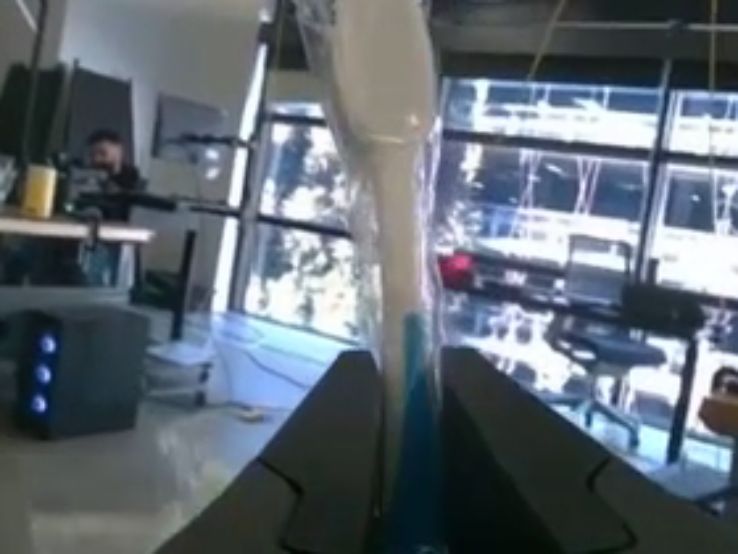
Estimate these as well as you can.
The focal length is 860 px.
| estimated depth of point [602, 61] | 14.7 ft |
| point [507, 40] depth value | 15.6 ft |
| point [143, 185] to point [507, 40] dist | 7.1 ft |
| farthest of point [30, 399] and point [491, 521] | point [30, 399] |
| point [143, 185] range from camera | 13.3 ft |
| range to point [122, 230] | 11.6 ft |
| depth at point [85, 149] | 12.7 ft |
